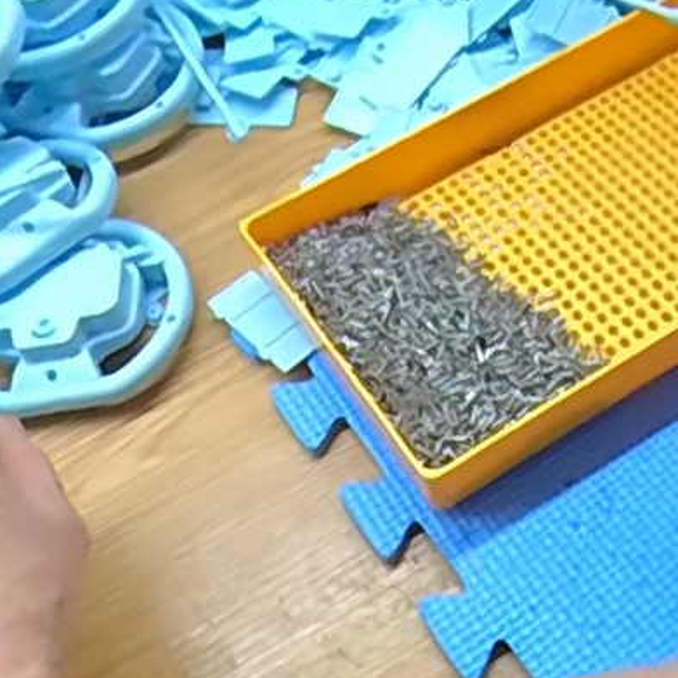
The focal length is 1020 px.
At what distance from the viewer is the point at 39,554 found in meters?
0.29

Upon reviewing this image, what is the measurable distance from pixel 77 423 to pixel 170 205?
12.4cm

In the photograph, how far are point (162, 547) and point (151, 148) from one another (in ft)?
0.70

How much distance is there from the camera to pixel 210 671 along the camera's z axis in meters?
0.37

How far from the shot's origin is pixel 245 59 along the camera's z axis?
0.54 meters

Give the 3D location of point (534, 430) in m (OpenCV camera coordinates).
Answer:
(0.072, 0.034, 0.370)

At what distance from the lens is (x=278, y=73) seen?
0.53 m

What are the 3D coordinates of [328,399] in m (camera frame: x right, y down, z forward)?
(-0.004, 0.025, 0.415)

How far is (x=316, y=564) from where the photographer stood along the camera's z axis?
385mm

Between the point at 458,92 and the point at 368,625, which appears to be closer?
the point at 368,625

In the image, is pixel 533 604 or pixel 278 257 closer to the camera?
pixel 533 604

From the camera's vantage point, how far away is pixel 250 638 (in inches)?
14.67

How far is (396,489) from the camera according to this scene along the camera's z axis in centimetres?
38.9

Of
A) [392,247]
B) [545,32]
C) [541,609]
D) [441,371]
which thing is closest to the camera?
[541,609]

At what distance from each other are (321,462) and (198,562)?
6.2 centimetres

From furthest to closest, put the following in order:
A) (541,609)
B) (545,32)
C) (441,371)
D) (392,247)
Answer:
(545,32)
(392,247)
(441,371)
(541,609)

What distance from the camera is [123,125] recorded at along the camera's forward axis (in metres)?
0.50

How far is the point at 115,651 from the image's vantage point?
37.2cm

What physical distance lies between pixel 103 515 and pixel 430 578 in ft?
0.43

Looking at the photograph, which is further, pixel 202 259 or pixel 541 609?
pixel 202 259

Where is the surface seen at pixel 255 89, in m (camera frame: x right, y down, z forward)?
(-0.041, -0.125, 0.529)

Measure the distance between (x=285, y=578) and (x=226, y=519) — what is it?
3.6cm

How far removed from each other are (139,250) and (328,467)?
0.14 metres
